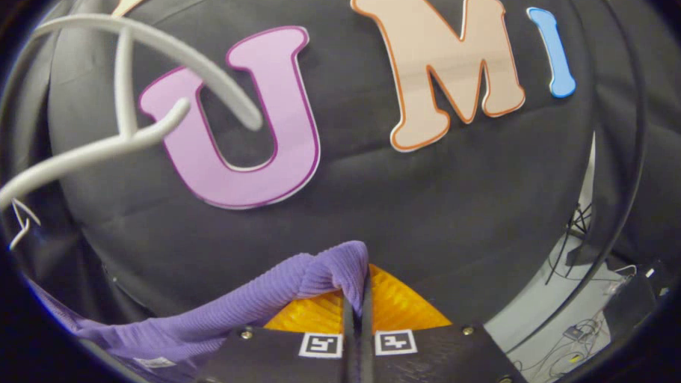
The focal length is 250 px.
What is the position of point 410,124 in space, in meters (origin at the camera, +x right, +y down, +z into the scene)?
(0.111, -0.118, 0.354)

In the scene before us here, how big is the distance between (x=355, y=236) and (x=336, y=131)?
8.17 inches

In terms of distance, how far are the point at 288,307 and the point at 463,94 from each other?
421 millimetres

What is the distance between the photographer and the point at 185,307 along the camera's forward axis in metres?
0.385

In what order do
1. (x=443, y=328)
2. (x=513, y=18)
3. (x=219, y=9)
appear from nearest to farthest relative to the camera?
(x=443, y=328), (x=219, y=9), (x=513, y=18)

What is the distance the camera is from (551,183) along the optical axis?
0.471 metres

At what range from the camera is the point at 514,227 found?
0.489 meters

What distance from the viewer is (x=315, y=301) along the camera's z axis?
0.337 feet

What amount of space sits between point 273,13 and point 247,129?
21.7 cm

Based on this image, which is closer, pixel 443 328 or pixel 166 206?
pixel 443 328

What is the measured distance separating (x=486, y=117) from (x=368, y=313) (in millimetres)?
442

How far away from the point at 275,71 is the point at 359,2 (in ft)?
0.579

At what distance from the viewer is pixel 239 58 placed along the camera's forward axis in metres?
0.287

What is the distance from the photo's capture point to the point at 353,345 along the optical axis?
0.071 meters

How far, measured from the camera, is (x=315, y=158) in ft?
1.194

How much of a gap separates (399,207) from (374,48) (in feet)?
0.992

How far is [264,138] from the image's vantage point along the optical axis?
0.349 m

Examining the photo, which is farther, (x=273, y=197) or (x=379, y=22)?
(x=273, y=197)

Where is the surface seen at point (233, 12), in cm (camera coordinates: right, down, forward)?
(-18.0, -31.5, 25.2)

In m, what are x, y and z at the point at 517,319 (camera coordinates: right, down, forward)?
(0.877, 0.784, 0.810)

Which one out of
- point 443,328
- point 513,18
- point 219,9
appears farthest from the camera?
point 513,18

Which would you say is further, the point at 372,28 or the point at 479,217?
the point at 479,217

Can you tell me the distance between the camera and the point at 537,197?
1.558 feet
